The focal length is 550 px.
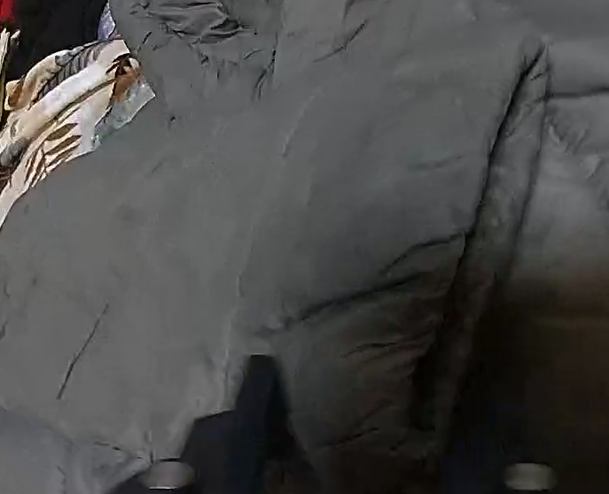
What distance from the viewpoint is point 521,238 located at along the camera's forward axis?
0.12m

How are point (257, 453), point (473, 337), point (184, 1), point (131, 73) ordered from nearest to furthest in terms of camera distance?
point (257, 453)
point (473, 337)
point (184, 1)
point (131, 73)

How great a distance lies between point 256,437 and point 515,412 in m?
0.06

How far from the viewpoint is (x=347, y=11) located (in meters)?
0.27

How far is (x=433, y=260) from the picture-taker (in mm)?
112

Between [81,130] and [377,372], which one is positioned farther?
[81,130]

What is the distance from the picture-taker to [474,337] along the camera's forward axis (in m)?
0.11

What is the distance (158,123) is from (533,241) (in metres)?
0.28

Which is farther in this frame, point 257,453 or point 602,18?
point 602,18

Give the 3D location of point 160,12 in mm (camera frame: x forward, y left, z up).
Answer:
(343, 102, 161)

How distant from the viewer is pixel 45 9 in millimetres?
704

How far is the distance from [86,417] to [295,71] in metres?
0.19

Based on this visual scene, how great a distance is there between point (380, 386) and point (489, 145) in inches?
2.35

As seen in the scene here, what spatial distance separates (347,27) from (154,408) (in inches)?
8.12

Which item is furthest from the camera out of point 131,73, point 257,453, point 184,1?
point 131,73

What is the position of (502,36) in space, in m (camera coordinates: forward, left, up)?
(0.145, -0.058, 0.062)

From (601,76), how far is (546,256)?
0.174ft

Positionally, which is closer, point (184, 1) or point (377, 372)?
point (377, 372)

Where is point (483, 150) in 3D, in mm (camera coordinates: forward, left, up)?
(117, -40, 22)

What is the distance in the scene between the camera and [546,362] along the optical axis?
0.347 feet

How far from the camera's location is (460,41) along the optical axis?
0.512ft

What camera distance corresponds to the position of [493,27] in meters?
0.15

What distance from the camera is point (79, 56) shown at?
0.63 m
